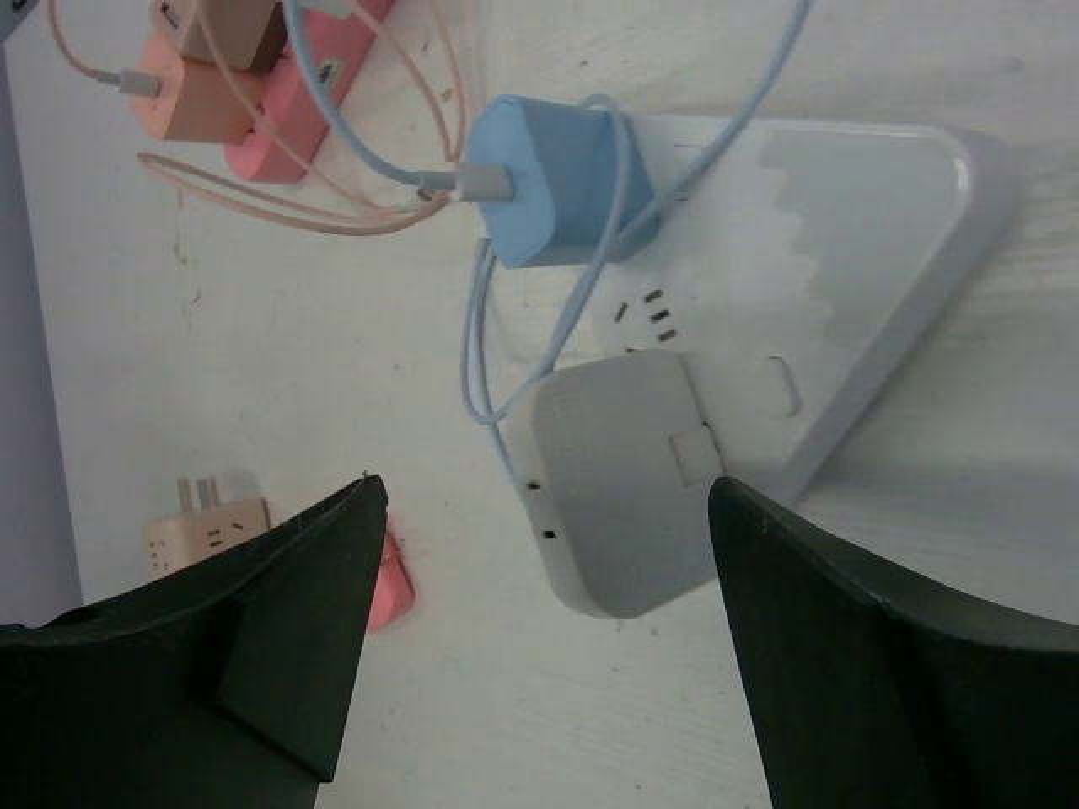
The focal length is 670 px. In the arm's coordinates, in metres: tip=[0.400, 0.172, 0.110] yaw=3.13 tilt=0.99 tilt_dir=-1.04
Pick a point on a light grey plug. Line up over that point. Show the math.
Light grey plug: pixel (624, 479)
Spot straight below the gripper: (585, 485)
Error right in the picture ≈ 0.003 m
Error up in the picture ≈ 0.000 m
Picture right, in the arm's axes = (cos(yaw), sin(yaw)) = (cos(3.13), sin(3.13)) = (-1.000, 0.012)
Picture up, in the arm's axes = (-sin(yaw), cos(yaw)) = (-0.012, -1.000)
Move = error right × picture right + error up × picture up = 0.003 × (-1.000, 0.012) + 0.000 × (-0.012, -1.000) = (-0.003, 0.000) m
New position = tip + move = (0.400, 0.172) + (-0.003, 0.000) = (0.397, 0.172) m
Distance to move = √((-0.003)² + 0.000²) = 0.003 m
Already lined up (within 0.02 m)? 0.003 < 0.02, so yes
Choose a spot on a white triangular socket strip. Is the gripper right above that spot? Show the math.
White triangular socket strip: pixel (843, 253)
Spot straight below the gripper: (585, 485)
Error right in the picture ≈ 0.048 m
Error up in the picture ≈ 0.056 m
Picture right, in the arm's axes = (cos(yaw), sin(yaw)) = (cos(3.13), sin(3.13)) = (-1.000, 0.012)
Picture up, in the arm's axes = (-sin(yaw), cos(yaw)) = (-0.012, -1.000)
Move = error right × picture right + error up × picture up = 0.048 × (-1.000, 0.012) + 0.056 × (-0.012, -1.000) = (-0.049, -0.055) m
New position = tip + move = (0.400, 0.172) + (-0.049, -0.055) = (0.351, 0.117) m
Distance to move = √((-0.049)² + (-0.055)²) = 0.074 m
Lined up (within 0.02 m)? 0.074 ≥ 0.02, so no
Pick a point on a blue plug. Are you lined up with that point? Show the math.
Blue plug: pixel (548, 177)
Spot straight below the gripper: (585, 485)
Error right in the picture ≈ -0.013 m
Error up in the picture ≈ 0.076 m
Picture right, in the arm's axes = (cos(yaw), sin(yaw)) = (cos(3.13), sin(3.13)) = (-1.000, 0.012)
Picture up, in the arm's axes = (-sin(yaw), cos(yaw)) = (-0.012, -1.000)
Move = error right × picture right + error up × picture up = -0.013 × (-1.000, 0.012) + 0.076 × (-0.012, -1.000) = (0.012, -0.076) m
New position = tip + move = (0.400, 0.172) + (0.012, -0.076) = (0.412, 0.096) m
Distance to move = √(0.012² + (-0.076)²) = 0.077 m
Lined up (within 0.02 m)? 0.077 ≥ 0.02, so no
